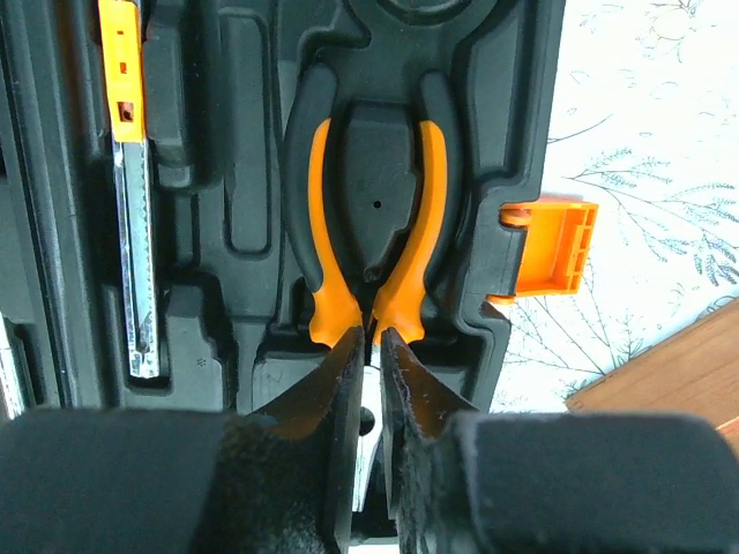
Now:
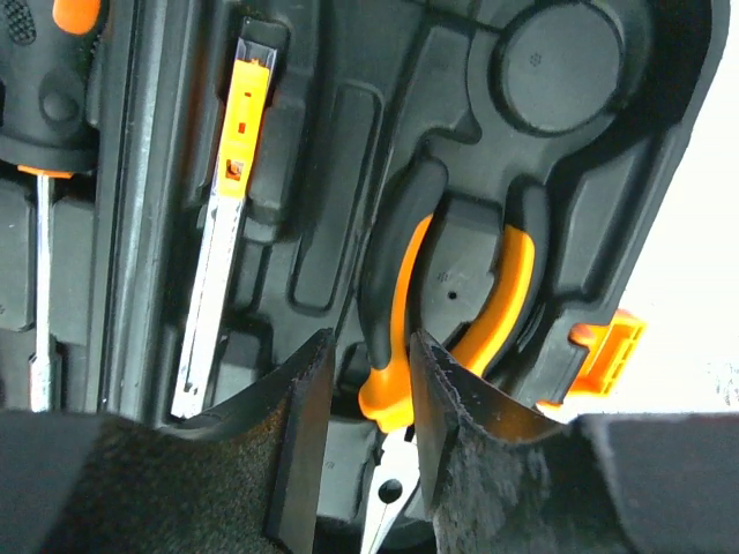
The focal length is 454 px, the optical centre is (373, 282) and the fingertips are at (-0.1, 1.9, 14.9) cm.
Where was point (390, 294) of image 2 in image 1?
[305, 210]
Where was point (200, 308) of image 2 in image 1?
[132, 263]
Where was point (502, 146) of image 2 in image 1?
[396, 43]
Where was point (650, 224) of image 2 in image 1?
[552, 81]
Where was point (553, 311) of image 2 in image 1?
[476, 195]
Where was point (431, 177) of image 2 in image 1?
[318, 82]
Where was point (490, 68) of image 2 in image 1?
out of view
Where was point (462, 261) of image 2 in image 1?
[378, 166]
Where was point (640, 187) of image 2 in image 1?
[530, 45]
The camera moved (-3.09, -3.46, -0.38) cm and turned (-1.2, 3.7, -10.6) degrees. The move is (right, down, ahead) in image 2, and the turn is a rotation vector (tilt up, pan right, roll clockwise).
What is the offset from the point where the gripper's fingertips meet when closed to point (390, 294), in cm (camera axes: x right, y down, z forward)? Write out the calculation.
Match in image 1: (305, 210)
Lens distortion: small
Without the rotation = (305, 210) rotated by (1.2, -3.7, 10.6) degrees = (290, 185)
Disparity in y = 185 − 294 = -109 px
Pixels from centre = 185 − 282 = -97 px
Depth = (focal length × move down − pixels from centre × move ahead) / disparity = (454 × (-3.46) − (-97) × (-0.38)) / (-109) = (-1570.84 − 36.86) / (-109) = -1607.7 / (-109) = 14.7 cm
Right of the camera = (x − centre x) × depth / focal length = (390 − 373) × 14.7 / 454 = 0.6 cm
Down from the camera = (y − centre y) × depth / focal length = (294 − 282) × 14.7 / 454 = 0.4 cm
Offset = (right, down, depth) − fingertips = (0.6, 0.4, 14.7) − (-0.1, 1.9, 14.9) = (0.7, -1.5, -0.2) cm
Between the fingers? maybe
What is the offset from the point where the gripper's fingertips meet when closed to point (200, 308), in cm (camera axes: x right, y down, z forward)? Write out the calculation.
Match in image 1: (132, 263)
Lens distortion: small
Without the rotation = (132, 263) rotated by (1.2, -3.7, 10.6) degrees = (102, 204)
Disparity in y = 204 − 308 = -104 px
Pixels from centre = 204 − 282 = -78 px
Depth = (focal length × move down − pixels from centre × move ahead) / disparity = (454 × (-3.46) − (-78) × (-0.38)) / (-104) = (-1570.84 − 29.64) / (-104) = -1600.48 / (-104) = 15.4 cm
Right of the camera = (x − centre x) × depth / focal length = (200 − 373) × 15.4 / 454 = -5.9 cm
Down from the camera = (y − centre y) × depth / focal length = (308 − 282) × 15.4 / 454 = 0.9 cm
Offset = (right, down, depth) − fingertips = (-5.9, 0.9, 15.4) − (-0.1, 1.9, 14.9) = (-5.8, -1.0, 0.5) cm
Between the fingers? no
